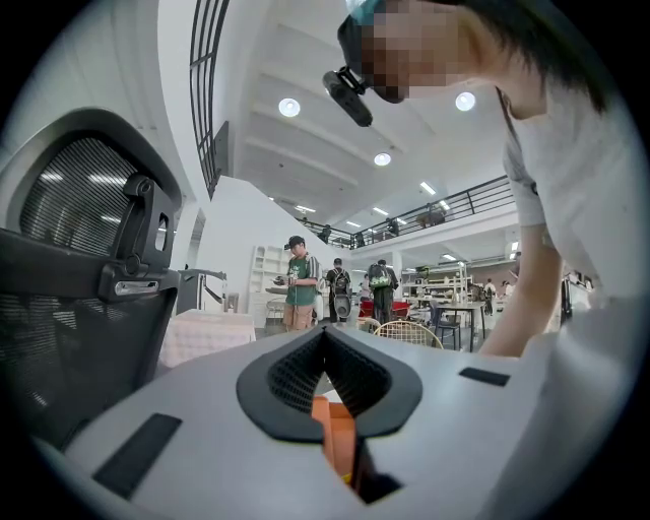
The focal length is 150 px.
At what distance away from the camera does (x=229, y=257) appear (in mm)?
3139

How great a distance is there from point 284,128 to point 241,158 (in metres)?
1.875

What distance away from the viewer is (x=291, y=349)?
7.5cm

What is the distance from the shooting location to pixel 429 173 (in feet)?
12.951

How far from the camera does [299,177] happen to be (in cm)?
533.8

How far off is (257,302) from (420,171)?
5.988 metres

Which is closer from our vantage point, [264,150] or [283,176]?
[264,150]

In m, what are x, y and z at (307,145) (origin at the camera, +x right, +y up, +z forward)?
(-0.505, 3.464, 4.104)

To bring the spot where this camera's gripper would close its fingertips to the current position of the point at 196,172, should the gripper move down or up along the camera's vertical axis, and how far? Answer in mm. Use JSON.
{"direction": "up", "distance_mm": 1457}

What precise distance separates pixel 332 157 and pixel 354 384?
5.556 m

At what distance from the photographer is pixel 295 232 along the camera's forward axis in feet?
13.366

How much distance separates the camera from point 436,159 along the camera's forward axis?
11.332 ft

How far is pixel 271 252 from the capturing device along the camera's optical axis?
11.853 ft

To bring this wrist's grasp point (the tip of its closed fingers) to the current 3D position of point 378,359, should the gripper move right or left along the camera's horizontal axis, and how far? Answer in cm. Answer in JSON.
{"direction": "right", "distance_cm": 1.8}

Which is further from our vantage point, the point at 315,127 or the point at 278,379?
the point at 315,127

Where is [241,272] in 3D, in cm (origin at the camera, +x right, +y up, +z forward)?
(-185.6, -34.1, 320.3)

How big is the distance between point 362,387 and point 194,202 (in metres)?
3.451

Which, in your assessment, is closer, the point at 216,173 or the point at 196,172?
the point at 196,172

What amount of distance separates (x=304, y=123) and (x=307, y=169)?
64.98 inches

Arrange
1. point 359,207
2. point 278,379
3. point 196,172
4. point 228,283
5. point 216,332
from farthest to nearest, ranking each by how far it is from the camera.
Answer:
1. point 359,207
2. point 228,283
3. point 196,172
4. point 216,332
5. point 278,379

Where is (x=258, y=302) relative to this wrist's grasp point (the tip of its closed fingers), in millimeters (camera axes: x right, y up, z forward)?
(-1462, -944, 3088)

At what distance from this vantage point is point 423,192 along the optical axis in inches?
185.68

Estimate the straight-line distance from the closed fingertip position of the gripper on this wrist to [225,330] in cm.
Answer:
105.3

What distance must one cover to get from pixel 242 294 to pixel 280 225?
1937 millimetres

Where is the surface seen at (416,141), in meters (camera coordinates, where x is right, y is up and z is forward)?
(2.593, 3.231, 3.260)

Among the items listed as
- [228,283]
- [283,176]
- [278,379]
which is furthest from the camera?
[283,176]

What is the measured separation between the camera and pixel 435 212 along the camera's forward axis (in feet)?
13.264
